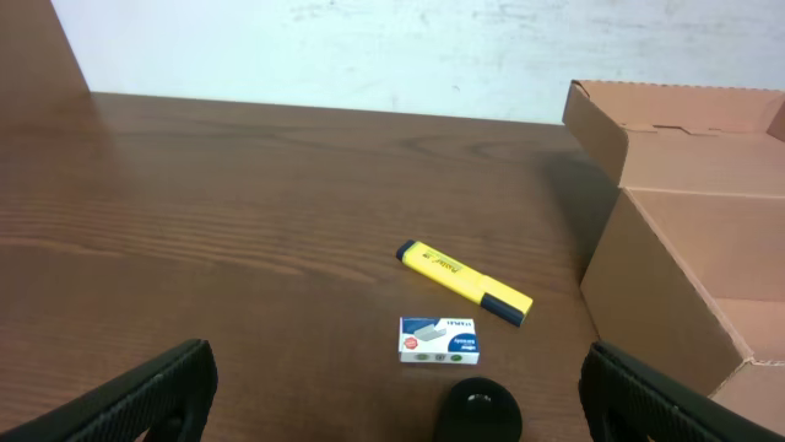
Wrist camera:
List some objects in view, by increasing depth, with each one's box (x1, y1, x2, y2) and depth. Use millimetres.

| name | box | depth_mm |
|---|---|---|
| brown cardboard box | [563, 81, 785, 435] | 207 |
| black round object | [434, 377, 523, 442] | 230 |
| small white blue box | [399, 317, 480, 365] | 268 |
| yellow highlighter | [396, 239, 534, 327] | 295 |

